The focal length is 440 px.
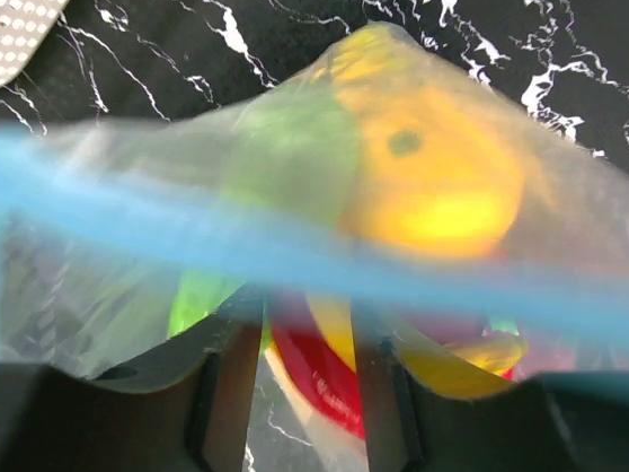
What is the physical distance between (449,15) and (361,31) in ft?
0.18

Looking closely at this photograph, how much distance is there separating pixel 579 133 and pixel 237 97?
0.730ft

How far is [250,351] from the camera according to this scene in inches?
4.82

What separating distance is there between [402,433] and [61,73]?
12.65 inches

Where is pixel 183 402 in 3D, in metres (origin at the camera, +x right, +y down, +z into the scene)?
(-0.018, 0.023, 0.061)

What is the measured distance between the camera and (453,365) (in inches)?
3.13

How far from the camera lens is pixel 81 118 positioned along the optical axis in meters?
0.29

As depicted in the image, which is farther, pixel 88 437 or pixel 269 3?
pixel 269 3

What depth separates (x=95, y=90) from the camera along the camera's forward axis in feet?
0.95

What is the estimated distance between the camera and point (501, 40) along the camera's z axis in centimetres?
27.3

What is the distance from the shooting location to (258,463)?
0.34m

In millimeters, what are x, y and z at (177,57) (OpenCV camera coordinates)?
(-90, -117, 285)

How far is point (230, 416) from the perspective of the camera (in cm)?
9.5

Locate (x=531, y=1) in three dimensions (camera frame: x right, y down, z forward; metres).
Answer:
(0.133, -0.144, 0.268)

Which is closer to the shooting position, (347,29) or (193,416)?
(193,416)

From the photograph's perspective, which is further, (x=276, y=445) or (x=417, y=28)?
(x=276, y=445)

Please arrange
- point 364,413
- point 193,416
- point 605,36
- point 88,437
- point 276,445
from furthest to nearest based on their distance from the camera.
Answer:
point 276,445 > point 605,36 > point 364,413 > point 193,416 > point 88,437

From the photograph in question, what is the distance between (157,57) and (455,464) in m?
0.30

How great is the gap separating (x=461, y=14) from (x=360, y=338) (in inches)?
9.40

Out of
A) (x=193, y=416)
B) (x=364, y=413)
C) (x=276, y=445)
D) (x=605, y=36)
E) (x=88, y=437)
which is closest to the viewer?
(x=88, y=437)

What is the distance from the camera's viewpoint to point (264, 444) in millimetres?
331

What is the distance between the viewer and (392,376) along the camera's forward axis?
0.07 meters

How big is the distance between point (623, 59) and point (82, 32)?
34.6 cm
